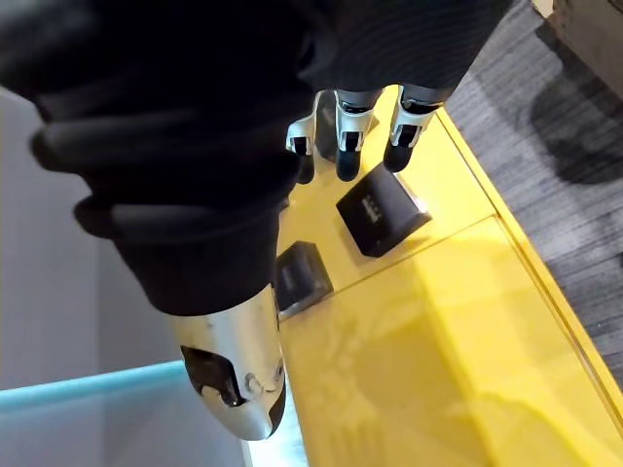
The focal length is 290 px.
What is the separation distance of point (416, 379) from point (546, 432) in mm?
152

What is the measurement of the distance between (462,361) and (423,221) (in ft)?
0.65

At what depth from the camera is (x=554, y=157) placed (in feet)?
1.73

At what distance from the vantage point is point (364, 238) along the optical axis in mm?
468

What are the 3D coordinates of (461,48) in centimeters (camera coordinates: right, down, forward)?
(3.5, -4.4, 6.5)

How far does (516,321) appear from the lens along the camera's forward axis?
1.177 feet

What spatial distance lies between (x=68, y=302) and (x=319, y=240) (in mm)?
605

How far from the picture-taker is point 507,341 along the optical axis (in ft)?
1.19

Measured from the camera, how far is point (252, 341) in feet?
0.23

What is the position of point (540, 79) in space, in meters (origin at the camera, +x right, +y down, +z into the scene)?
(0.444, -0.310, 0.549)

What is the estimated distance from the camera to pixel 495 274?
14.86 inches

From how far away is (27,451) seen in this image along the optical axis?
1.719 ft

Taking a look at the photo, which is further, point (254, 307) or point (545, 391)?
point (545, 391)

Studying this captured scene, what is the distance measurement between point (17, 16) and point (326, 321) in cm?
55.2

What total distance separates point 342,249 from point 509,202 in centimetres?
33.7

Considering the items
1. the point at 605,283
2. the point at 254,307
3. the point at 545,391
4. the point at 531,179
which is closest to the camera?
the point at 254,307

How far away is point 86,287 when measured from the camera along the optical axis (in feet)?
2.38

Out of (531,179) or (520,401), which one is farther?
(531,179)

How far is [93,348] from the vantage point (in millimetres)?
673

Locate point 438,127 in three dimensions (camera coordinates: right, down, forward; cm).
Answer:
(20.3, -17.7, 44.8)

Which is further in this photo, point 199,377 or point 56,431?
point 56,431

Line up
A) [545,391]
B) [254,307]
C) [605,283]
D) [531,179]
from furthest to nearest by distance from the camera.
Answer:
[531,179] > [605,283] > [545,391] > [254,307]

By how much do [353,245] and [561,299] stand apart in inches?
11.25
